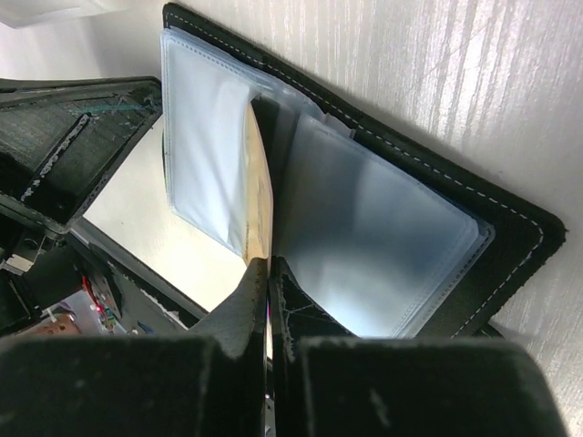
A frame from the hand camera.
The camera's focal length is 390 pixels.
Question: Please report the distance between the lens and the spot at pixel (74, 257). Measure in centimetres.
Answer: 45

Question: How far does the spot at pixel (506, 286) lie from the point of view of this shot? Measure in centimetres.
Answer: 11

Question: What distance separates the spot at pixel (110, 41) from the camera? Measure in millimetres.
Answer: 202

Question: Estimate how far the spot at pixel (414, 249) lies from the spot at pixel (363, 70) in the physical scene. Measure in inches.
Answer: 2

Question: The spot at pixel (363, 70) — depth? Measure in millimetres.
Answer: 111

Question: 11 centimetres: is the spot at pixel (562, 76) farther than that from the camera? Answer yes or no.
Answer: No.

